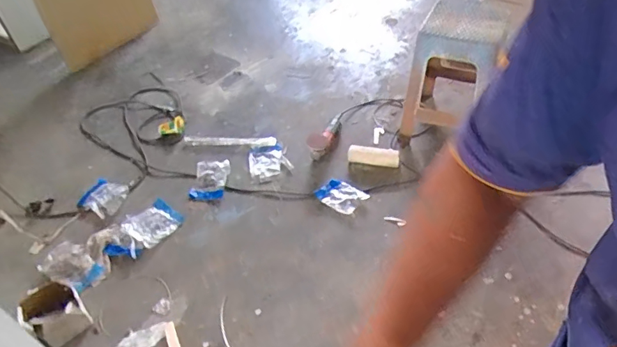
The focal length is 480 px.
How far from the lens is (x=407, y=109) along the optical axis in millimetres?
1857

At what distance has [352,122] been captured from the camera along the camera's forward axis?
2.055 metres

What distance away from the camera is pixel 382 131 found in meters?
2.011

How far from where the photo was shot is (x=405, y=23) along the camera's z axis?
268.7cm

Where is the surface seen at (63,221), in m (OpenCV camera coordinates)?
(-0.876, 0.174, 1.787)

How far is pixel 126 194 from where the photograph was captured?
1.845 metres

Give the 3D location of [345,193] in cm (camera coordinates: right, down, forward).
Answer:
(13.3, 7.2, 172.3)

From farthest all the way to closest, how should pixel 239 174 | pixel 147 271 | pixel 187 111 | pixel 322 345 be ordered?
pixel 187 111
pixel 239 174
pixel 147 271
pixel 322 345

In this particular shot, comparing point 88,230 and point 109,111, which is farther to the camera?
point 109,111

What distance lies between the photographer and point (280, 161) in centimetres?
190.5

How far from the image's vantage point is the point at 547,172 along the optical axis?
0.342 meters

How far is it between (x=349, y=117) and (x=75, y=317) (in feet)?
4.161

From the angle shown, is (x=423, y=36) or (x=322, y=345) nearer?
(x=322, y=345)

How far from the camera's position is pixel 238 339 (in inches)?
54.54

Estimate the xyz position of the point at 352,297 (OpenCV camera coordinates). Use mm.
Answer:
(138, 384, 1466)

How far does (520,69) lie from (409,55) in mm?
2166

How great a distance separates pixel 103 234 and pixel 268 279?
62.8cm

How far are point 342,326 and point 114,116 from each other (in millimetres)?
1305

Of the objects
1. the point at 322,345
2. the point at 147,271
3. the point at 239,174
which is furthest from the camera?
the point at 239,174

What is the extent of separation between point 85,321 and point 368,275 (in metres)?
0.874

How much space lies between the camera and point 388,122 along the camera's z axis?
6.745ft

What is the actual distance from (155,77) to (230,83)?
0.408m
